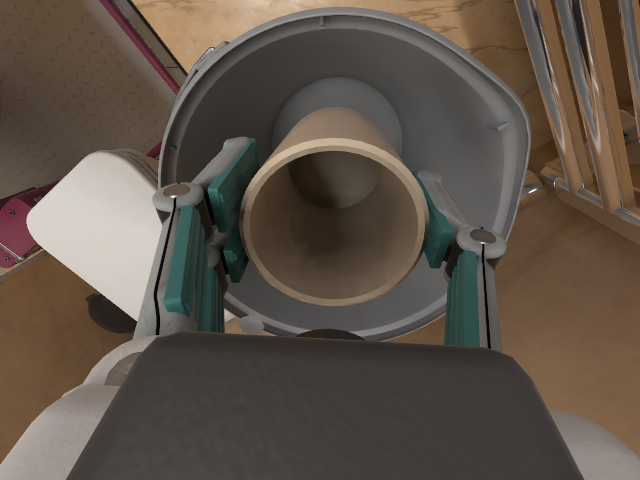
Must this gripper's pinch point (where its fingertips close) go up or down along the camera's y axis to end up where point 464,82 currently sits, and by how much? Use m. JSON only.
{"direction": "up", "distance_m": 0.085}

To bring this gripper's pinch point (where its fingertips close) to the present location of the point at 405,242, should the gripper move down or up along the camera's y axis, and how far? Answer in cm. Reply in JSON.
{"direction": "down", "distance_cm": 1.9}

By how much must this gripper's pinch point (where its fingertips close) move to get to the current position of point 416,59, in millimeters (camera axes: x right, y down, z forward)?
(62, -109, 73)

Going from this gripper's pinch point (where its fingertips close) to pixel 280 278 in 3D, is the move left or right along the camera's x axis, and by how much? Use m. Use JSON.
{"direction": "left", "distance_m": 0.023}

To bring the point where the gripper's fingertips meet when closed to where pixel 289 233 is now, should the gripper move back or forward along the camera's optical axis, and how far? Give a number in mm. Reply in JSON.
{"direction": "forward", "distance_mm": 26}

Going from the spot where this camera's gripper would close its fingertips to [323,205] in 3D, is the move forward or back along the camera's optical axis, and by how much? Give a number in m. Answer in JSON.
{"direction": "forward", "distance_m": 0.079}

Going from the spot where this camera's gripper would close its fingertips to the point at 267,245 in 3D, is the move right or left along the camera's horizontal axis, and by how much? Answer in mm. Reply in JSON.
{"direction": "left", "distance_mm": 30}

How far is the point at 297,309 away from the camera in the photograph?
327mm

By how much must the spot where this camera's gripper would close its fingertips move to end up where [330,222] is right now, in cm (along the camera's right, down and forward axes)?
(0.1, 0.6, 6.0)

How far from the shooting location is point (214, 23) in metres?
0.39

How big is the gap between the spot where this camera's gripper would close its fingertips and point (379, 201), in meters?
0.06

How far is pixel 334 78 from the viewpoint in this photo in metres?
0.41

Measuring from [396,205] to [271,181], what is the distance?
6.3 centimetres

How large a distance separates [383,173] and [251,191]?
10.9 centimetres

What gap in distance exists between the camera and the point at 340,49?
236 mm

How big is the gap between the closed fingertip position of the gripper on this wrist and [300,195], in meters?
0.08

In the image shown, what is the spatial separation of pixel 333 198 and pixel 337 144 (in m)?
0.12

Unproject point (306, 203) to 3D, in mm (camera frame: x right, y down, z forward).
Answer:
(-9, -25, 203)

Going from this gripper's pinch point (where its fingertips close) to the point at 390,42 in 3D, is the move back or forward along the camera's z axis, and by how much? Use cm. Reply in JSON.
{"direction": "forward", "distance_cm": 6.0}

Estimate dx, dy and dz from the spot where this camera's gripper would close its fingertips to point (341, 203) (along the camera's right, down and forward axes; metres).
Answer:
(0.009, -0.009, 0.080)
